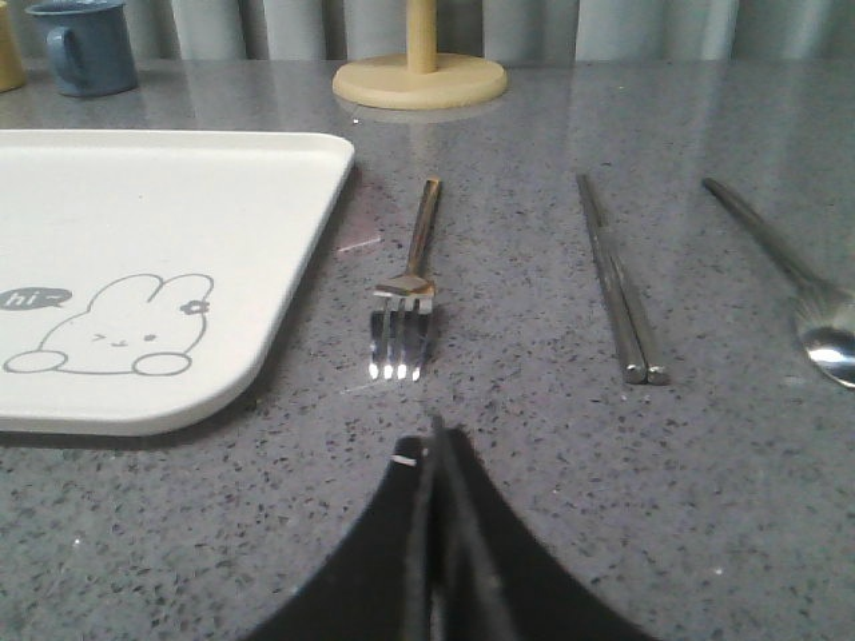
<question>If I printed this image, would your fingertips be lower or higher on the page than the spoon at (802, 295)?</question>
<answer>lower</answer>
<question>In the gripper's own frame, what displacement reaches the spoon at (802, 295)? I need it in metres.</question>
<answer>right by 0.150 / down by 0.020 / forward by 0.158</answer>
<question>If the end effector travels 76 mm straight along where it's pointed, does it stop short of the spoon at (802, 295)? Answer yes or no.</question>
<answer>yes</answer>
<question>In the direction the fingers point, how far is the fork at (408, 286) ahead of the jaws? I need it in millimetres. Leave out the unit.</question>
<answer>132</answer>
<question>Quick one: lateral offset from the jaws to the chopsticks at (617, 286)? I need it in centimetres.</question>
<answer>right by 7.7</answer>
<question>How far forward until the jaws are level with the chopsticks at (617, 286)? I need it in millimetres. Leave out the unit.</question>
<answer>162</answer>
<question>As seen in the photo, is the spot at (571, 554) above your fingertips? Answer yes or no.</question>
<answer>no</answer>
